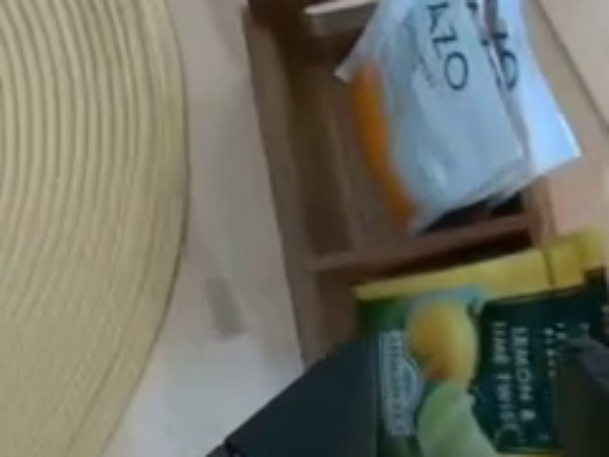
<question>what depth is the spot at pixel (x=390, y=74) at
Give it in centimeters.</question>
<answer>It's roughly 25.0 cm from the lens.</answer>
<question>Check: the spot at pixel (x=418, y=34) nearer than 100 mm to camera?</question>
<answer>no</answer>
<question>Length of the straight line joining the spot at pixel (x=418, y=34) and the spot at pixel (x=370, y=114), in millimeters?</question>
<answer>Straight line: 44 mm.</answer>
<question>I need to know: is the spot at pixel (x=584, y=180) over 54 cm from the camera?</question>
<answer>no</answer>
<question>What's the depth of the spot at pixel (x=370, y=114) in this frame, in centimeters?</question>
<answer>It's about 26.8 cm away.</answer>
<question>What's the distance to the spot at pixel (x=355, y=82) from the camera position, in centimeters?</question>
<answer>27.9 cm.</answer>
